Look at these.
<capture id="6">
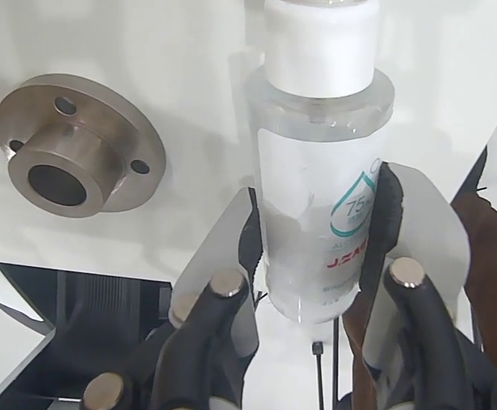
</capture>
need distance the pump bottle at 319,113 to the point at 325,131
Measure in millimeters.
approximately 5mm
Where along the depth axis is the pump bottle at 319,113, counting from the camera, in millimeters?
approximately 85mm
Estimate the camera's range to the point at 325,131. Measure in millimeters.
approximately 85mm
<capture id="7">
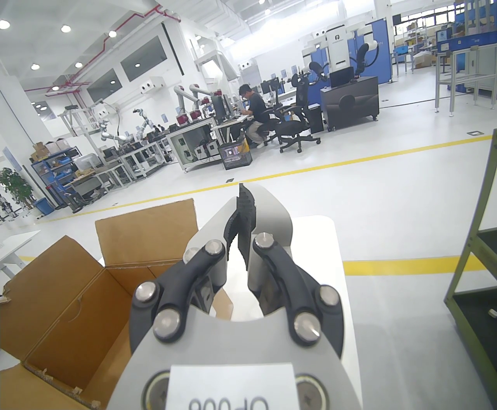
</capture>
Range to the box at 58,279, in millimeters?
approximately 385mm
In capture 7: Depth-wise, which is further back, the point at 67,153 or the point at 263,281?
the point at 67,153
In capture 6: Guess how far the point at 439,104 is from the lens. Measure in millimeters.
approximately 107mm
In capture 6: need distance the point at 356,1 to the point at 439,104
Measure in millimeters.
approximately 53mm
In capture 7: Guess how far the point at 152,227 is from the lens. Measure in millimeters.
approximately 404mm
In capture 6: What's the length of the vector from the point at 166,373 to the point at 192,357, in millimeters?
approximately 5mm
